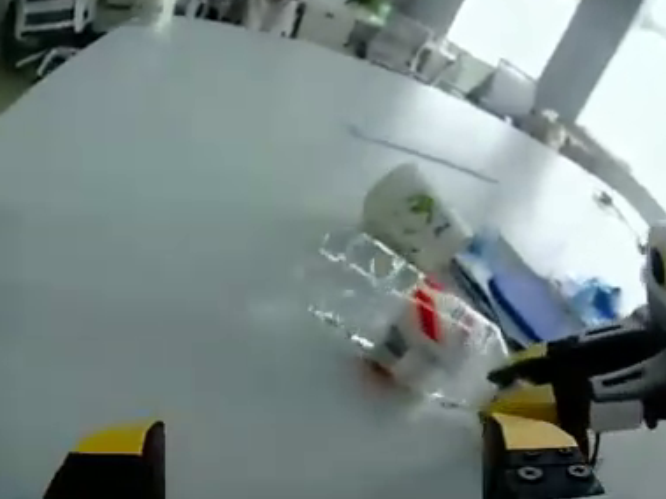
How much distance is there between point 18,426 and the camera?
114mm

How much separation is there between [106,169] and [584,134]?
305.1 cm

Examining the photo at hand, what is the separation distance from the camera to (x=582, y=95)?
2307 mm

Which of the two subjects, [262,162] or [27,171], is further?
[262,162]

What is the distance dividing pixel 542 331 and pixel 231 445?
293 millimetres

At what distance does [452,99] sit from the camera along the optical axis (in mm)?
1075

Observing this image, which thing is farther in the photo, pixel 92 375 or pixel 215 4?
pixel 215 4

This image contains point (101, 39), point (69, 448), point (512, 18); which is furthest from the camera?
point (512, 18)

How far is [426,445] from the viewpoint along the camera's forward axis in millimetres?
197

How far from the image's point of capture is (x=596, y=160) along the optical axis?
2.158 m

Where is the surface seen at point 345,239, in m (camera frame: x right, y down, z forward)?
(0.010, -0.008, 0.313)

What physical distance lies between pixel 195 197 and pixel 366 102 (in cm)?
45.8

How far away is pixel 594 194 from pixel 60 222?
147.3cm

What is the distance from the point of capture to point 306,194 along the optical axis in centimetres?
34.3

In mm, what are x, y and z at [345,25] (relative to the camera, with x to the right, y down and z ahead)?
(130, -1941, 2814)

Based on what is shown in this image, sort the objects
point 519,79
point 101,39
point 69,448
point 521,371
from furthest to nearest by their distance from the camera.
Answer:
point 519,79, point 101,39, point 521,371, point 69,448

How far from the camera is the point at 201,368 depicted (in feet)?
0.600

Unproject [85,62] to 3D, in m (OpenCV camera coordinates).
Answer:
(-0.364, -0.287, 0.414)

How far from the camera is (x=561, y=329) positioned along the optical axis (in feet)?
1.085

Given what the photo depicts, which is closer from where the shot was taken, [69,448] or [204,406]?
[69,448]

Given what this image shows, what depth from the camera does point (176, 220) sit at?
25.6cm

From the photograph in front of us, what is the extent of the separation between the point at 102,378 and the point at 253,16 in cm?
274.7

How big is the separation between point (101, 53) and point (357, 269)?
0.540 meters
